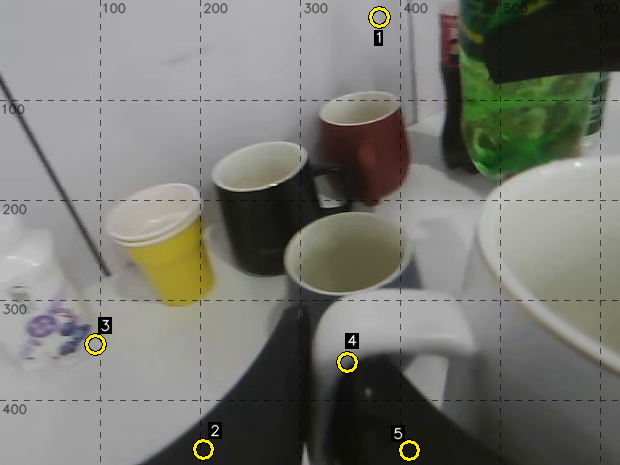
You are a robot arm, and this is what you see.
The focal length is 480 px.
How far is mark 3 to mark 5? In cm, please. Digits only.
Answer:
36.2
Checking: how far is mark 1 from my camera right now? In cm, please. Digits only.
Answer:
52.1
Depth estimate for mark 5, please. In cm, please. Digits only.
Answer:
6.3
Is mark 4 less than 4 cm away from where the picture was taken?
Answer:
No.
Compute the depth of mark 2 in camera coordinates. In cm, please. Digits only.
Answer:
6.4
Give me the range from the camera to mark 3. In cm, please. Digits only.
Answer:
37.1
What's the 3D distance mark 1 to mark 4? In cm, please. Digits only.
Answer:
50.0
